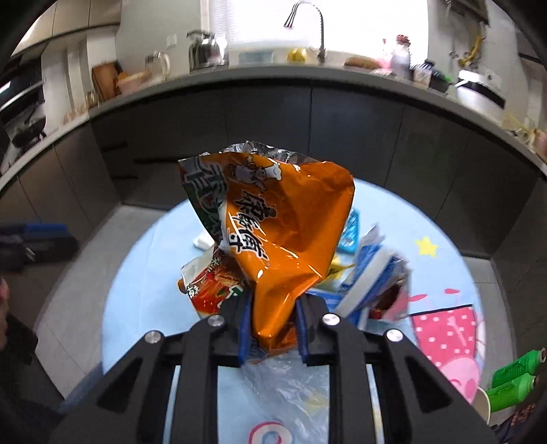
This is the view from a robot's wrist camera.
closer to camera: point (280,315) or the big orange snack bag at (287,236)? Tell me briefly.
Closer: point (280,315)

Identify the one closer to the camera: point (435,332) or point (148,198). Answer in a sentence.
Point (435,332) is in front.

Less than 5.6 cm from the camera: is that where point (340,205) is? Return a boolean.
False

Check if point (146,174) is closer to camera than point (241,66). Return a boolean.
False

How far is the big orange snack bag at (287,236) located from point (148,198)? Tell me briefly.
Around 134.8 cm, point to point.

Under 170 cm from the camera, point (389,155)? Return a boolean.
True

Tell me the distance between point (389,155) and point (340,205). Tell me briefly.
About 74.9 cm.

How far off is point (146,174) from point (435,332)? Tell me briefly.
About 134.9 cm.

